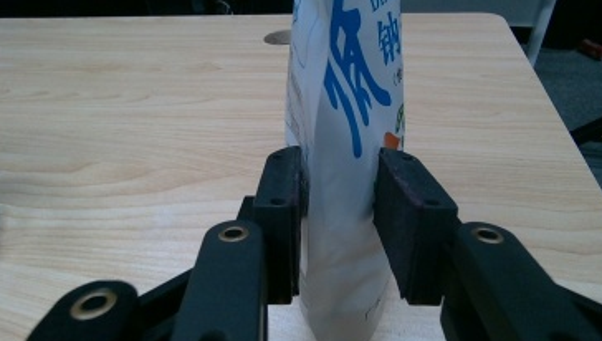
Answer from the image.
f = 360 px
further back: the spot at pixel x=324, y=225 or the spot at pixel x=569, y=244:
spot at pixel x=569, y=244
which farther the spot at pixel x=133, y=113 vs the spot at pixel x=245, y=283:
spot at pixel x=133, y=113
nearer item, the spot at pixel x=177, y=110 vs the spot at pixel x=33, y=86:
spot at pixel x=177, y=110
